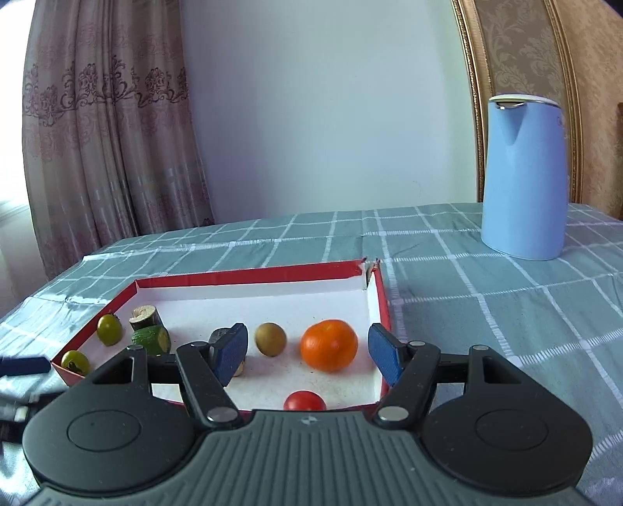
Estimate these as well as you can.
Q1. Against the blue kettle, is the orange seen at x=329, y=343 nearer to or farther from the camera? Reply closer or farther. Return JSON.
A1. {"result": "closer"}

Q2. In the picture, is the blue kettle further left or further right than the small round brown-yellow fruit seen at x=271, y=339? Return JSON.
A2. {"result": "right"}

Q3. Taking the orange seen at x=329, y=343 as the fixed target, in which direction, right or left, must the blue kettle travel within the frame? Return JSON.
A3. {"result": "left"}

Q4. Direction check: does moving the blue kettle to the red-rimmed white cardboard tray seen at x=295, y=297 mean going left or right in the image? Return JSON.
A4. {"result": "left"}

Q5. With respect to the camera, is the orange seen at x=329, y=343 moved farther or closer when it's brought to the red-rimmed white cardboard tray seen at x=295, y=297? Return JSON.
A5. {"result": "farther"}

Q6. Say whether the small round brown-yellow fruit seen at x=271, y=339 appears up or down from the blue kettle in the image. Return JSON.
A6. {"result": "down"}

